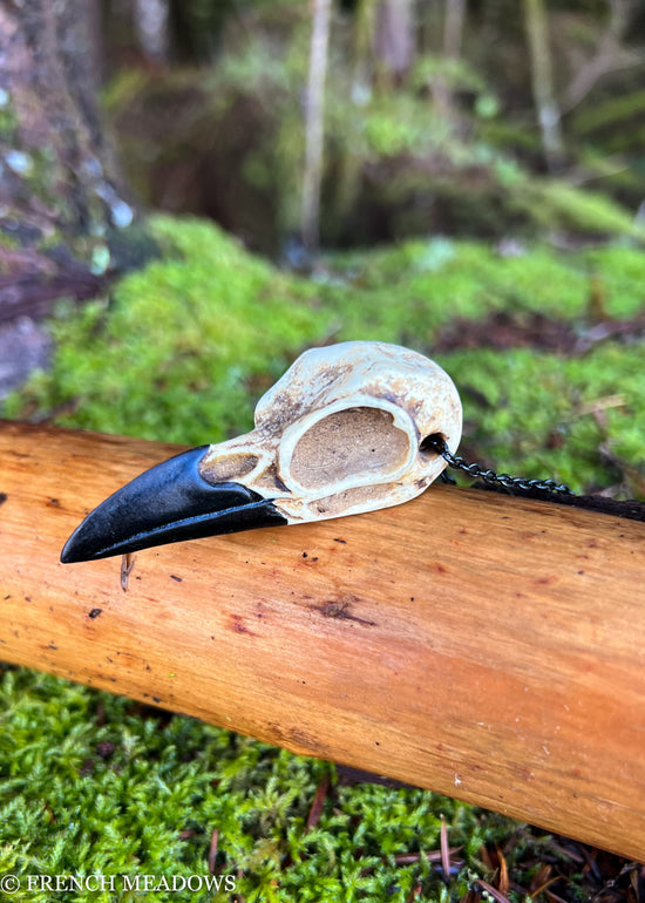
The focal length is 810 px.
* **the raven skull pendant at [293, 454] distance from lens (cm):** 13.7
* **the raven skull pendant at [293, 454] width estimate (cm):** 2.3
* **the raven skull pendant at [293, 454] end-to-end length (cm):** 7.2
